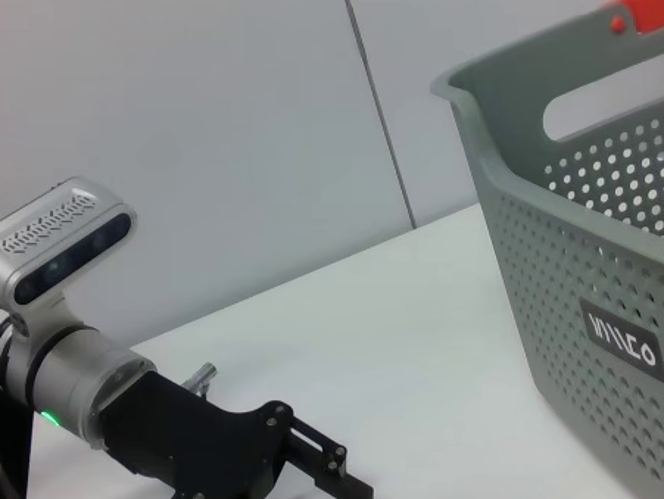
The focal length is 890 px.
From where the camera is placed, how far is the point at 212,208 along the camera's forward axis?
0.823 m

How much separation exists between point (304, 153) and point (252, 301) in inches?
5.73

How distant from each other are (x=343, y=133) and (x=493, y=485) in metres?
0.436

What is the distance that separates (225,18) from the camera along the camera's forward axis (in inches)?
30.79

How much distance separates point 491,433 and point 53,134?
0.467 m

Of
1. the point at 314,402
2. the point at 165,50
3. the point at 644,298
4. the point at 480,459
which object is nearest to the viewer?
the point at 644,298

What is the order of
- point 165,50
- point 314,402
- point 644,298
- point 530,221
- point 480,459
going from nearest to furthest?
point 644,298, point 530,221, point 480,459, point 314,402, point 165,50

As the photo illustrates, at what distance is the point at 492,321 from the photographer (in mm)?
643

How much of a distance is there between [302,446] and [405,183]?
1.432 ft

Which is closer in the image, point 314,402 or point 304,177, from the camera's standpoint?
point 314,402

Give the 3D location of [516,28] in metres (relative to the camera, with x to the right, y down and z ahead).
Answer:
(0.172, -0.206, 0.846)

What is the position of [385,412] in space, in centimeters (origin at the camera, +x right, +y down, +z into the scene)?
(3.4, 10.6, 57.5)

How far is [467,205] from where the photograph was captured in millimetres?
879

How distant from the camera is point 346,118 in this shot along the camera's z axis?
2.726ft

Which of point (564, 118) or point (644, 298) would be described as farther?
point (564, 118)

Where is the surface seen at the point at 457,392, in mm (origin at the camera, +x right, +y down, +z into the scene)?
(80, 92, 570)

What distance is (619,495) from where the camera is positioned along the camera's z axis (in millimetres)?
438

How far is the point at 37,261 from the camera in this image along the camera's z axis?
44.2 cm

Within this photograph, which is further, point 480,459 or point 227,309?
point 227,309

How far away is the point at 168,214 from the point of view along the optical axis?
815 mm

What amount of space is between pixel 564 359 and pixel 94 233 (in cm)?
24.7

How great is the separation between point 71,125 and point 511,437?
1.553 ft

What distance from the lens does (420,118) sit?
84.8 cm
